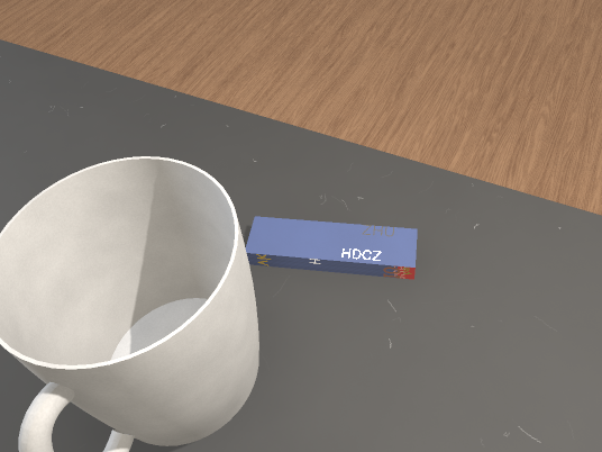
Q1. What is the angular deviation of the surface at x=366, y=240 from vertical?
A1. 90°

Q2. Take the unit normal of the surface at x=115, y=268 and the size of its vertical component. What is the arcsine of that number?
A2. 6°

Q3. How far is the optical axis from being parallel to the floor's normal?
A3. 38°

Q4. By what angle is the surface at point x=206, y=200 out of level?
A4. 88°

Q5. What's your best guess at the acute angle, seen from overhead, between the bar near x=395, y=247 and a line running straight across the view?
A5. 10°

